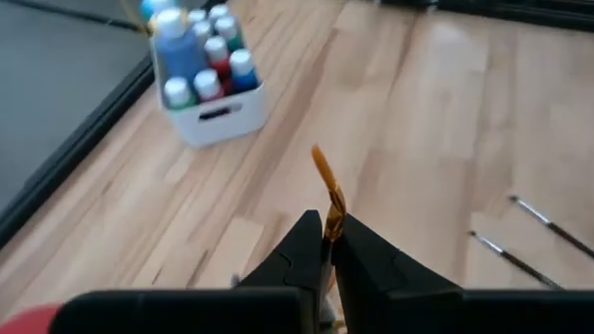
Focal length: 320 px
(1) For the point at (33, 195) and the point at (580, 46), whose distance to the camera is larger? Tell me briefly.
Solution: The point at (580, 46) is the farther one.
(2) Depth of the point at (0, 181) from the viewer, in centimetres? Tell me briefly.
Solution: Looks like 149.8 cm.
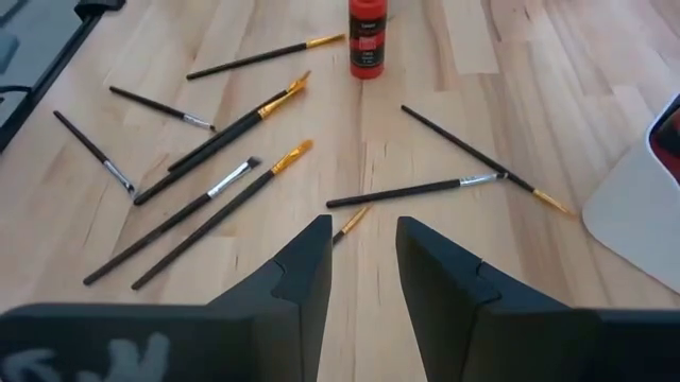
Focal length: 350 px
(3) For the point at (40, 210) and the point at (262, 274), whose distance to the camera is larger? Tell me briefly.
Solution: The point at (40, 210) is the farther one.
(4) Depth of the point at (462, 348) from the viewer, in centimetres? Tell me briefly.
Solution: Looks like 6.5 cm.
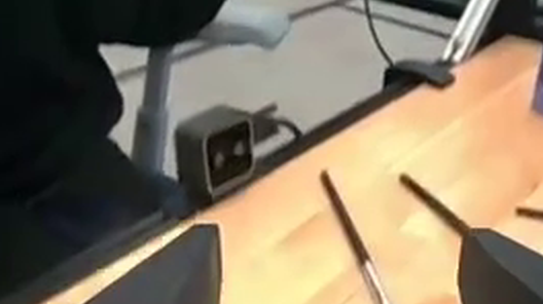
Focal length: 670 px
(5) For the point at (410, 148) and the point at (303, 87), whose distance to the camera is larger? Tell me briefly.
Solution: The point at (303, 87) is the farther one.
(6) Depth of the point at (101, 132) from the viewer, in centimetres? Tell me briefly.
Solution: Looks like 83.8 cm.
